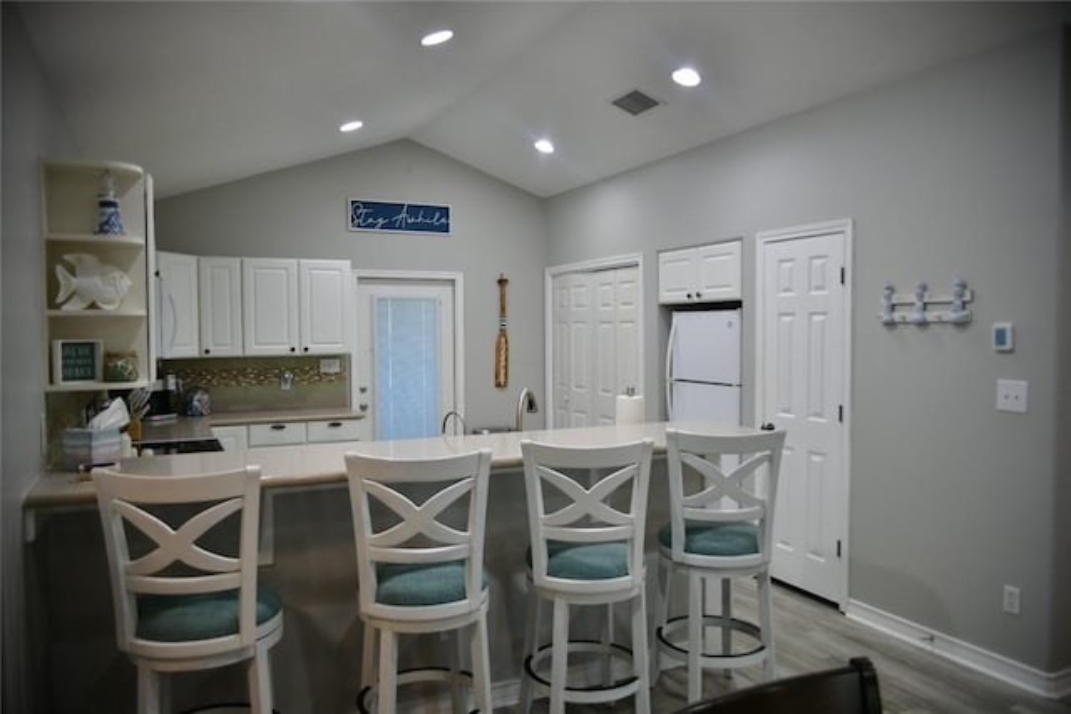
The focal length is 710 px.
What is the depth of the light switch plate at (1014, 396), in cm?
300.2
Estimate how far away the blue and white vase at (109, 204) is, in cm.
256.2
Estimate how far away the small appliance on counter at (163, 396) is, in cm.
530.9
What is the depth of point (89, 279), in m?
2.570
